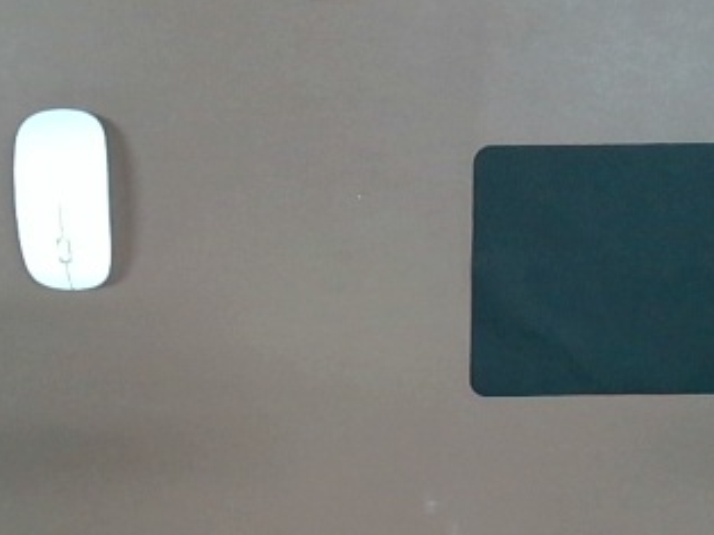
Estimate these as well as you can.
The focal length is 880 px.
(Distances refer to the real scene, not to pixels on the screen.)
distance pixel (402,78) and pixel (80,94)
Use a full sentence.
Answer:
distance from pixel (402,78) to pixel (80,94) is roughly 20 centimeters
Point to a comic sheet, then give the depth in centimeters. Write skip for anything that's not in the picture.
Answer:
skip
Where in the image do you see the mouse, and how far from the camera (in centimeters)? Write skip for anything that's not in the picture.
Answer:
(62,200), 55 centimeters
